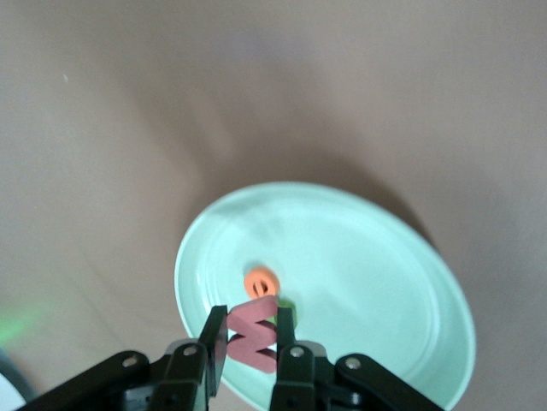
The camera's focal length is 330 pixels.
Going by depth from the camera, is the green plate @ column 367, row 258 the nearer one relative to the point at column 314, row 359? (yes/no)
No

